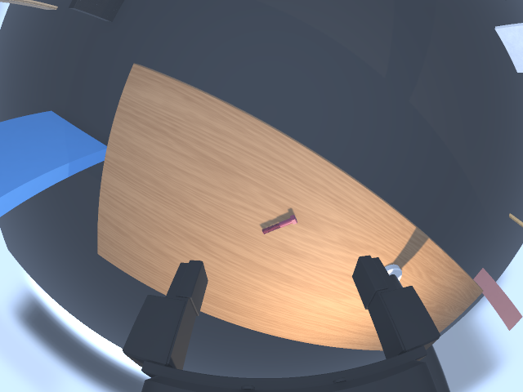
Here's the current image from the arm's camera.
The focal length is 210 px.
Q: The point at x=210, y=259, left of the hand or right of it?
(A) right (B) left
A: (B)
Q: Should the end effector go left or right so it's aligned with the point at x=216, y=252?
(A) right (B) left
A: (B)
Q: can u tell if the point at x=202, y=215 is left or right of gripper
(A) right (B) left
A: (B)
